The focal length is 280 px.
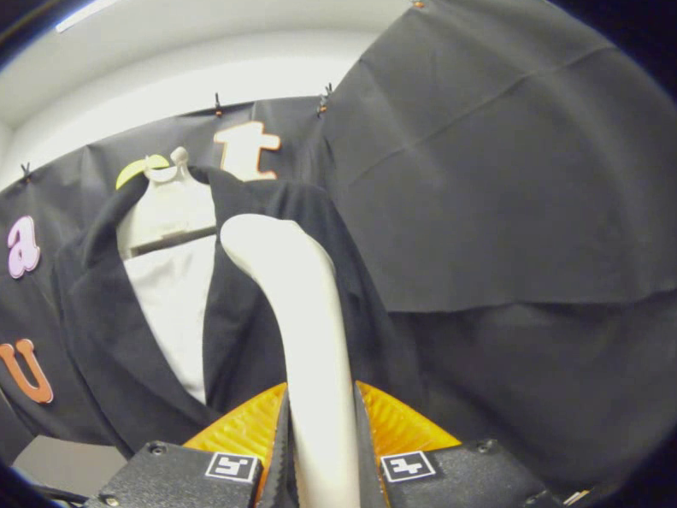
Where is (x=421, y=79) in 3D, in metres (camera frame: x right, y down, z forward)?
(0.177, -0.421, 0.439)

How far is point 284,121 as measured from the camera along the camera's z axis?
0.86 meters

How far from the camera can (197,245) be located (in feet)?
0.91

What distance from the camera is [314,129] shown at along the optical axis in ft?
2.94

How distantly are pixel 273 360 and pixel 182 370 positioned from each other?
0.10 m

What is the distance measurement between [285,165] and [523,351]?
0.87m

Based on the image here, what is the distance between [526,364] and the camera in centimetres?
37.2

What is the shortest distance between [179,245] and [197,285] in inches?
2.28

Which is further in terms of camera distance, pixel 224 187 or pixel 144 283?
pixel 224 187

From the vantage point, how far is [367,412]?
96mm

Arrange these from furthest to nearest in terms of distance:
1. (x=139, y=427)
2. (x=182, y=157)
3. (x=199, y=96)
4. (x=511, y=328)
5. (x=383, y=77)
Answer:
1. (x=199, y=96)
2. (x=383, y=77)
3. (x=511, y=328)
4. (x=182, y=157)
5. (x=139, y=427)

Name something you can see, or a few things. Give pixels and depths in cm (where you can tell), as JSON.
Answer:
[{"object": "white mannequin torso", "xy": [170, 281], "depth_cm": 26.0}, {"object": "white ceiling", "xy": [218, 29]}, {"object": "white garment steamer", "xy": [303, 320], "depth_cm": 12.3}, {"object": "black jacket", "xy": [251, 303], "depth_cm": 27.2}]

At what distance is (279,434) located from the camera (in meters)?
0.08

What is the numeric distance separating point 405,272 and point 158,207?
0.51m

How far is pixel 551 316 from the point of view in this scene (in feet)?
1.06

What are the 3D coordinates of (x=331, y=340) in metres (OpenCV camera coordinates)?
(-0.003, 0.045, 0.120)

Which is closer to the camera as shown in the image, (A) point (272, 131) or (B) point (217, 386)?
(B) point (217, 386)

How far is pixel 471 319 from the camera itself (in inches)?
18.80
